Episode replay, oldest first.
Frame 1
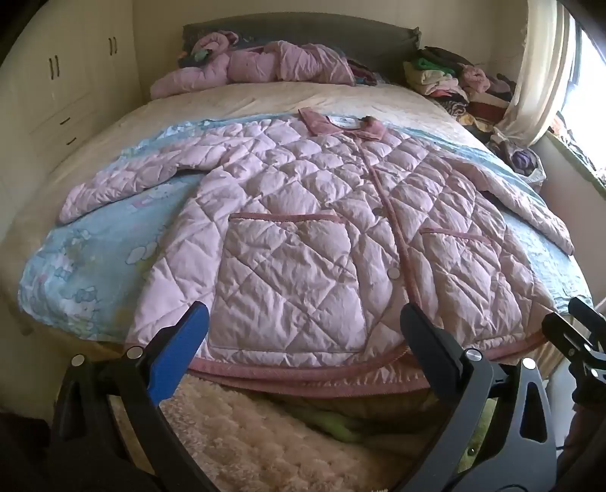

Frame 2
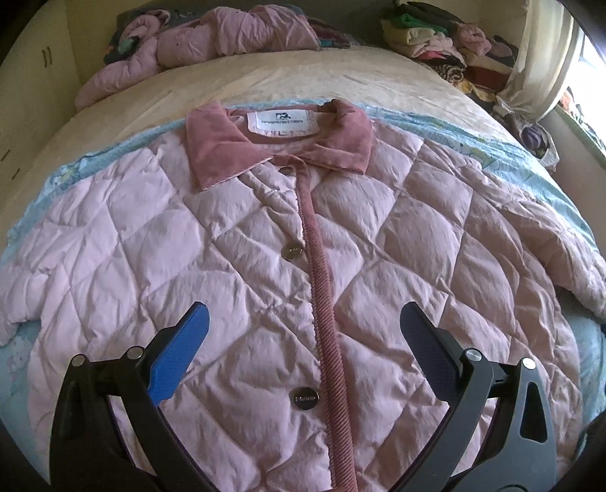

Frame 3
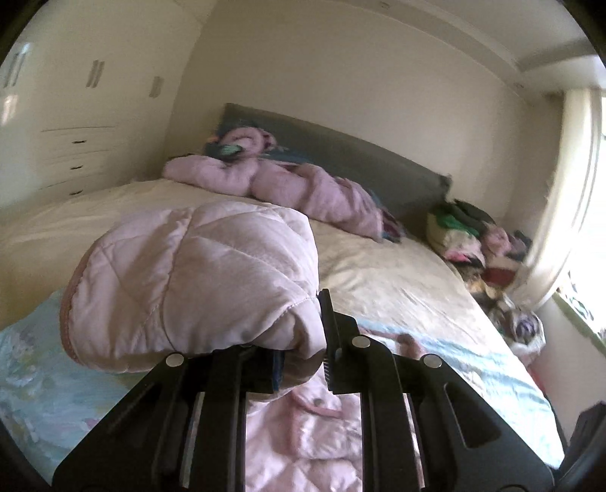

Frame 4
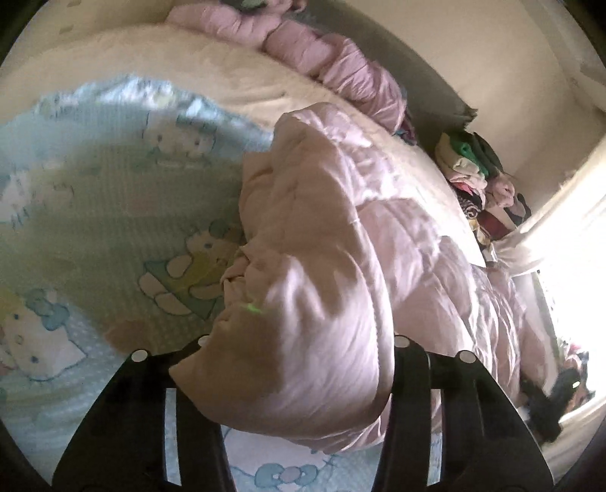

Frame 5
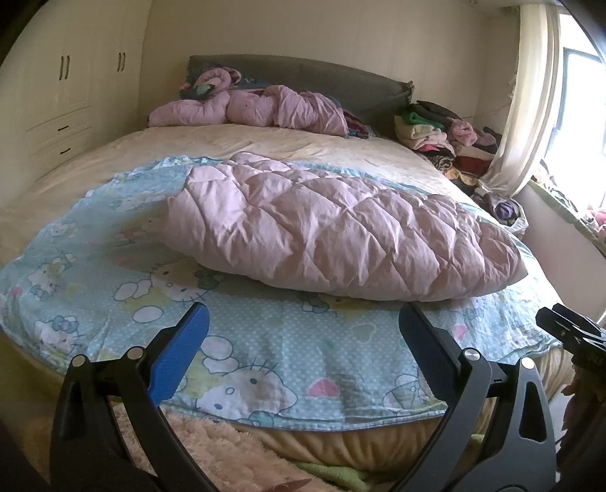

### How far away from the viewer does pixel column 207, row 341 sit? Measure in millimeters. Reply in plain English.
Pixel column 207, row 341 is at a depth of 209 mm.

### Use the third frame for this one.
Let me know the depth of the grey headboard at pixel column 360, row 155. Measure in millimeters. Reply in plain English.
Relative to the camera, the grey headboard at pixel column 360, row 155 sits at a depth of 1855 mm.

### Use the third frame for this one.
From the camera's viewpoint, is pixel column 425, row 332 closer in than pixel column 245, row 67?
Yes.

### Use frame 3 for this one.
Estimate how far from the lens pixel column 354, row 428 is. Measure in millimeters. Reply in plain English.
In camera coordinates, pixel column 354, row 428 has a depth of 243 mm.

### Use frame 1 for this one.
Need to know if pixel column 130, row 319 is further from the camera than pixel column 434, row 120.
No.

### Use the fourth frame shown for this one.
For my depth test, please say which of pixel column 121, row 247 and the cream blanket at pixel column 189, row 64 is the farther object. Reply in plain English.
Of the pair pixel column 121, row 247 and the cream blanket at pixel column 189, row 64, the one farther out is the cream blanket at pixel column 189, row 64.

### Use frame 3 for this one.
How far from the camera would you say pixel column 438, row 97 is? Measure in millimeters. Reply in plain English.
The depth of pixel column 438, row 97 is 1727 mm.

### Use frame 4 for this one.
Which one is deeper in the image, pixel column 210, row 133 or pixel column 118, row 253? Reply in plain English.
When pixel column 118, row 253 and pixel column 210, row 133 are compared by camera distance, the farther is pixel column 210, row 133.

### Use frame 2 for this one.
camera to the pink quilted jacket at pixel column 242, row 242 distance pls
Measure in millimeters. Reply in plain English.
The depth of the pink quilted jacket at pixel column 242, row 242 is 173 mm.

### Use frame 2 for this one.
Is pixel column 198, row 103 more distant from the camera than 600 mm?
No.

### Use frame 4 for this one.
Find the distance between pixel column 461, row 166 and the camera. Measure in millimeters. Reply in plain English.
Pixel column 461, row 166 lies at roughly 1295 mm from the camera.

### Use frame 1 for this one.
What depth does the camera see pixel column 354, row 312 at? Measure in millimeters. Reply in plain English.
From the lens, pixel column 354, row 312 is about 217 mm away.

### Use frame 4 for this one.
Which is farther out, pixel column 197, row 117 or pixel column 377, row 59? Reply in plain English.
Comparing pixel column 377, row 59 and pixel column 197, row 117, the more distant object is pixel column 377, row 59.

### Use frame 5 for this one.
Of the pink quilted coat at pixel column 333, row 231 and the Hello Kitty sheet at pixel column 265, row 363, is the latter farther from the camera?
No.

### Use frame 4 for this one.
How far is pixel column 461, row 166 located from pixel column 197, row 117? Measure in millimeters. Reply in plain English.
The actual distance between pixel column 461, row 166 and pixel column 197, row 117 is close to 1661 mm.

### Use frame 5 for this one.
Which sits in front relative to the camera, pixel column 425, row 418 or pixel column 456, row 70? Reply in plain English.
In the comparison between pixel column 425, row 418 and pixel column 456, row 70, the closer to the camera is pixel column 425, row 418.

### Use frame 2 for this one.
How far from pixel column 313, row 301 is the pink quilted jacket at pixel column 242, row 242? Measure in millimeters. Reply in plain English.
Going straight from the pink quilted jacket at pixel column 242, row 242 to pixel column 313, row 301 covers 70 mm.

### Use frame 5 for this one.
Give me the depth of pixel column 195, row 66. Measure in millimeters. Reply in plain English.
Judging by eye, pixel column 195, row 66 is 1581 mm from the camera.

